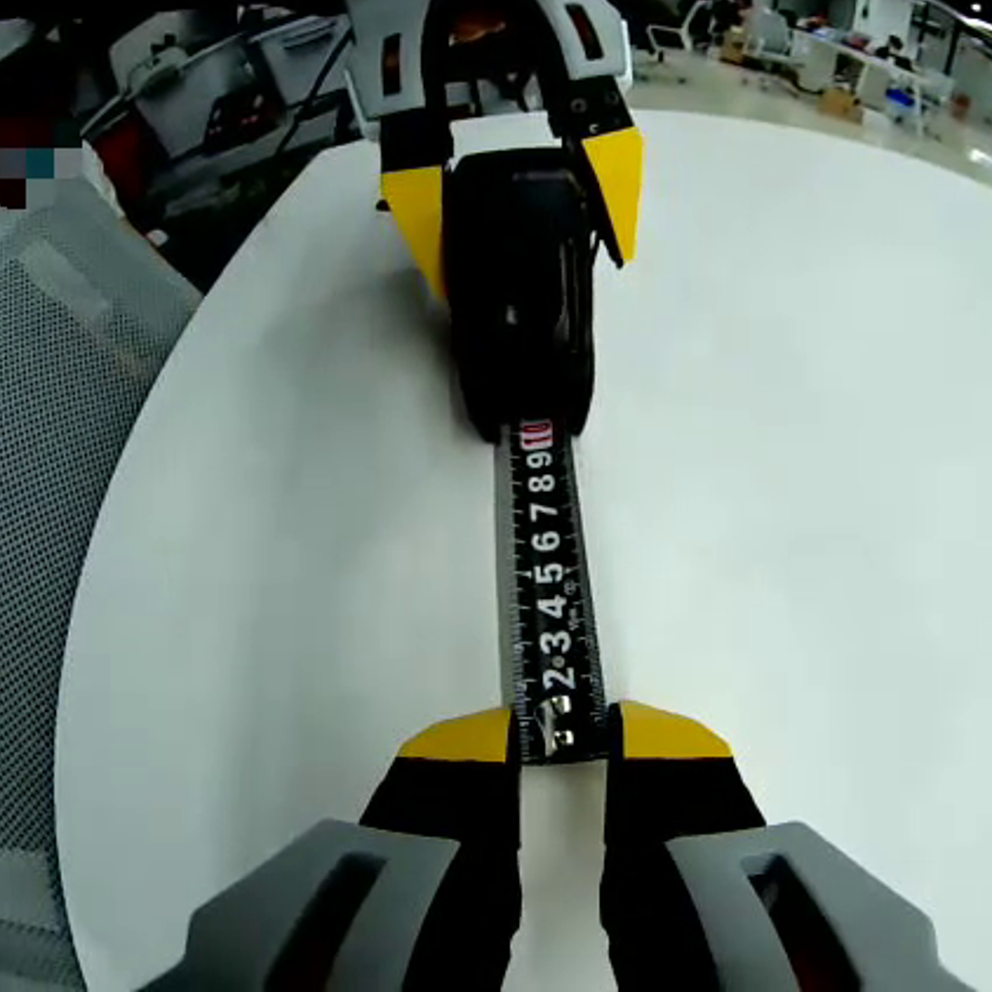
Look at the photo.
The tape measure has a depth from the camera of 0.113 m.
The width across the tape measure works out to 0.023 m.
